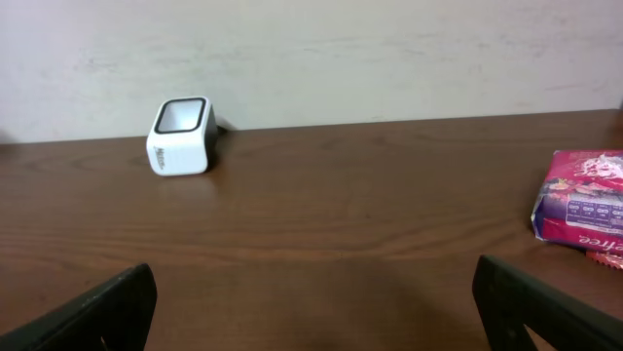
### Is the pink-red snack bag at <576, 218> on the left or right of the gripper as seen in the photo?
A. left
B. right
B

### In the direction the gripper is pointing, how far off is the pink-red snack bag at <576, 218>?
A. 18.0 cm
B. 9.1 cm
A

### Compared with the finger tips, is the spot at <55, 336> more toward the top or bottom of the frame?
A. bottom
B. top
A

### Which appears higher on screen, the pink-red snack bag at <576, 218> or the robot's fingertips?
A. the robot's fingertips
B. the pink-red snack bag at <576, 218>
B

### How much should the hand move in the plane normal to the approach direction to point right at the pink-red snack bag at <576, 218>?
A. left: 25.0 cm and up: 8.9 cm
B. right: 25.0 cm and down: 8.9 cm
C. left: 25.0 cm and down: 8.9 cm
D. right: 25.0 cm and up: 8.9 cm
B

